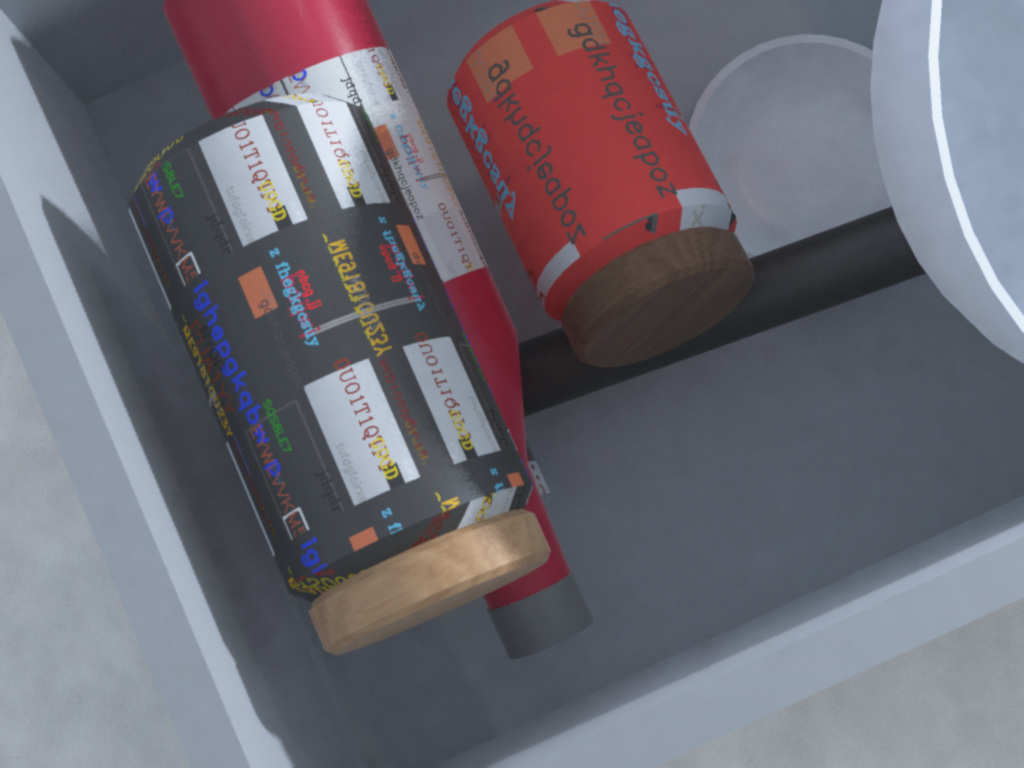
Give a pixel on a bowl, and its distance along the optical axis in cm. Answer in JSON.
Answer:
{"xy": [792, 139], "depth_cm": 65.6}

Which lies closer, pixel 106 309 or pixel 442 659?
pixel 106 309

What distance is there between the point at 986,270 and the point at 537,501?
0.174m

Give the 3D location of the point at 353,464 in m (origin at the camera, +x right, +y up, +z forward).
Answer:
(-0.040, -0.020, 0.454)

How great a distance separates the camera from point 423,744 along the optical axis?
2.075ft

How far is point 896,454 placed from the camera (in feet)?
2.112

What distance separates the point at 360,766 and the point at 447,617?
0.204 ft

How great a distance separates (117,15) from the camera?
607 millimetres

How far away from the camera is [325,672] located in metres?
0.629

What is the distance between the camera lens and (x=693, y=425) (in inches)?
25.45

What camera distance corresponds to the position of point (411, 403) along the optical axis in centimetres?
45.9

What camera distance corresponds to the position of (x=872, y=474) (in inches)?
25.31

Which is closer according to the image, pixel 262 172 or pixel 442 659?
pixel 262 172

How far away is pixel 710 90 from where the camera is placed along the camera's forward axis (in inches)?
25.30

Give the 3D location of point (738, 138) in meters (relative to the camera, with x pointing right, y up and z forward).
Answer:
(0.083, 0.090, 0.656)

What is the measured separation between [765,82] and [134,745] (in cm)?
33.0

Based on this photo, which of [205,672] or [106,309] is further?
[106,309]

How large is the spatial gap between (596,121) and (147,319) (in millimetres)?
160
